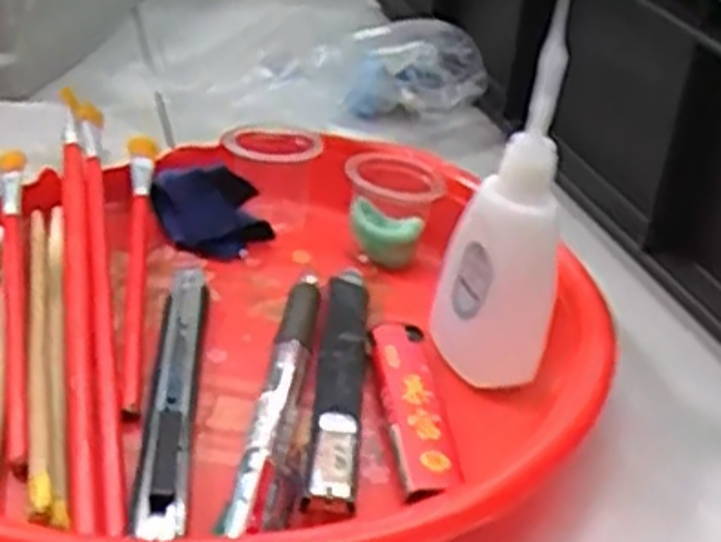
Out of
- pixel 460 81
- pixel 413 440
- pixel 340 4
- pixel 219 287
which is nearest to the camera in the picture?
pixel 413 440

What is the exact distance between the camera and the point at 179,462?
12.10 inches

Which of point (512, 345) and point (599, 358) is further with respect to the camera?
point (512, 345)

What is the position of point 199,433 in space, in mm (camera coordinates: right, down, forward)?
(-48, 48, 322)

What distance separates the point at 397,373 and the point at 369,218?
0.095 metres

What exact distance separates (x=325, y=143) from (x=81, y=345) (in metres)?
0.140

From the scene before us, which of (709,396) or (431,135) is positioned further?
(431,135)

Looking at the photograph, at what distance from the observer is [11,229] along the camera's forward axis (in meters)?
0.403

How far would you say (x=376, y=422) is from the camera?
1.107 feet

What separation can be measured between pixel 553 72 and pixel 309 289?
0.369 feet

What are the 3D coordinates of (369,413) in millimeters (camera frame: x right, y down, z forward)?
(3, 44, 338)

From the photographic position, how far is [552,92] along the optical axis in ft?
1.088

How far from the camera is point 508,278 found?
34.7 centimetres

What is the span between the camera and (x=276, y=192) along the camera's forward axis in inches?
17.36

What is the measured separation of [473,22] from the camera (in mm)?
553

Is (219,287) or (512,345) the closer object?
(512,345)

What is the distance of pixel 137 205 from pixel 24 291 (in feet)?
0.212

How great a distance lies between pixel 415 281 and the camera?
0.416 meters

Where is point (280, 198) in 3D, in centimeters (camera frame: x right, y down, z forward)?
(-3.3, -3.0, 44.3)

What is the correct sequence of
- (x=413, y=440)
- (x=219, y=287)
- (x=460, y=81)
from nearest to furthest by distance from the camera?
1. (x=413, y=440)
2. (x=219, y=287)
3. (x=460, y=81)

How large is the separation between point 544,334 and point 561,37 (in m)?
0.097

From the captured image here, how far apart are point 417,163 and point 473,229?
81 millimetres

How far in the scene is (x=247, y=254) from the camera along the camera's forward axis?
420 mm
